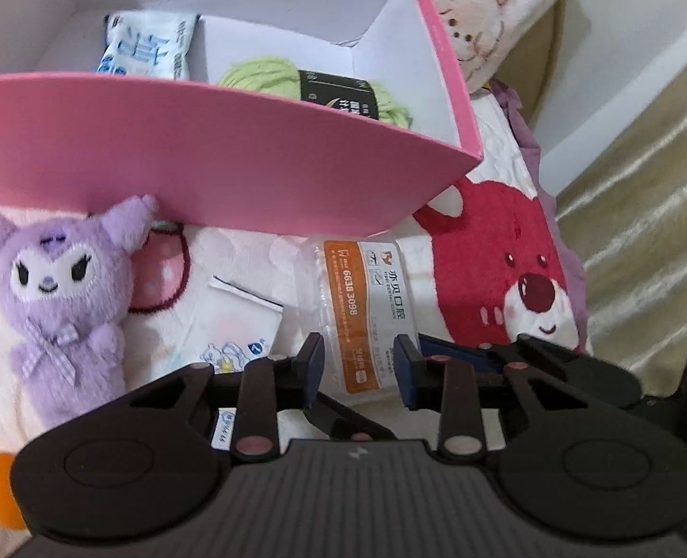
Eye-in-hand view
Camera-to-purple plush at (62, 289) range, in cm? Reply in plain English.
Its depth is about 11.8 centimetres.
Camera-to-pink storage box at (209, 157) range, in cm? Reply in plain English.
Its depth is about 13.1 centimetres.
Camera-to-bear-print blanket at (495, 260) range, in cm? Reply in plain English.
Its depth is about 27.1 centimetres.
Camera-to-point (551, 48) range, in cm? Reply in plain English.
Its depth is about 44.0 centimetres.
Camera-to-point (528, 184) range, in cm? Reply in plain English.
Its depth is about 33.3 centimetres.
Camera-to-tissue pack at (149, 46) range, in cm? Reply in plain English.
Its depth is about 18.3 centimetres.
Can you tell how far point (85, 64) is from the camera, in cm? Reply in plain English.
Maybe 17.6 centimetres.
